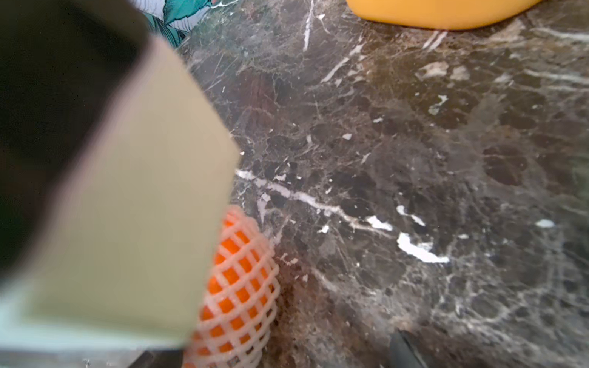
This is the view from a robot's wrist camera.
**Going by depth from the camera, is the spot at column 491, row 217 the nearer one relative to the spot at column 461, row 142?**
Yes

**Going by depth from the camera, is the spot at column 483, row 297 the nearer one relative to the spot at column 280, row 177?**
Yes

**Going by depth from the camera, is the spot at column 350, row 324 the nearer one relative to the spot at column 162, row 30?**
Yes

